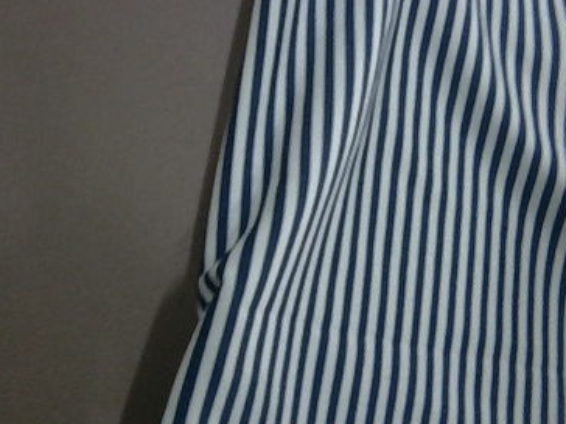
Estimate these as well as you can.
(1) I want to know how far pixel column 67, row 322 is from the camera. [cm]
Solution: 17.9 centimetres.
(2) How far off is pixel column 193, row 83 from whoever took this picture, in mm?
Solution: 200 millimetres.
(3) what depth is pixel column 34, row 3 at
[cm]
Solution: 18.3 centimetres.
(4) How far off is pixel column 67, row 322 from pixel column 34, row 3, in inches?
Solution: 3.2 inches.
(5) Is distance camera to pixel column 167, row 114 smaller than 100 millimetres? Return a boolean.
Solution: False
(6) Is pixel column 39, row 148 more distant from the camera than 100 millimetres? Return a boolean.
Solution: True
